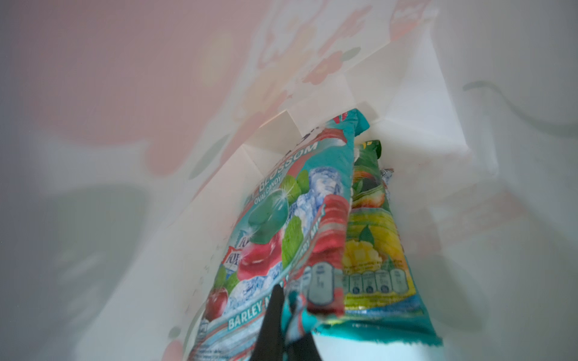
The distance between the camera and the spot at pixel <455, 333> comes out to 6 in.
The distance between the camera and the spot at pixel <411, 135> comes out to 8 in.
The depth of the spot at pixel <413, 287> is 5 in.
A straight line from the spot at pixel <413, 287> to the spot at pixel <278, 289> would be 3 in long.
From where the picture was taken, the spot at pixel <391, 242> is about 5 in away.
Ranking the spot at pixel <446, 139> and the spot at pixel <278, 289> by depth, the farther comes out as the spot at pixel <446, 139>.
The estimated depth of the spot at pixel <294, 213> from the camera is 5 in.
